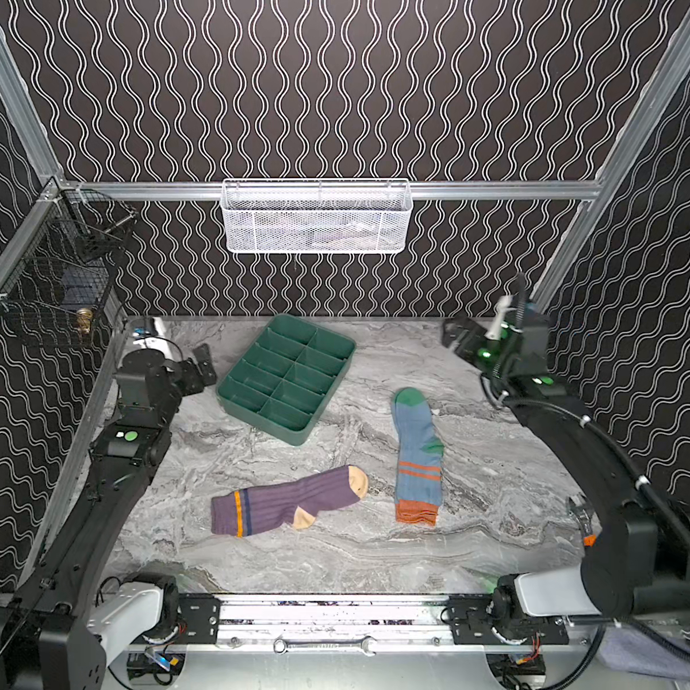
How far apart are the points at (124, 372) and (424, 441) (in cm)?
68.6
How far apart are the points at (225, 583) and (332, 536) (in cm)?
22.1
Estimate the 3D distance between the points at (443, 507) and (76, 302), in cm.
85.9
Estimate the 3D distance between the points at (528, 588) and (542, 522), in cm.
28.9
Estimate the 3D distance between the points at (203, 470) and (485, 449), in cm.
64.1
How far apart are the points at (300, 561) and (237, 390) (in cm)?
39.9
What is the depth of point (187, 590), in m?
0.798
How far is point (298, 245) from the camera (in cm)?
92.5
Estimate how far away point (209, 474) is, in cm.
93.9
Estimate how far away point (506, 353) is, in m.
0.641
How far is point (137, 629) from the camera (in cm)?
58.6
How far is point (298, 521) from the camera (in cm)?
85.5
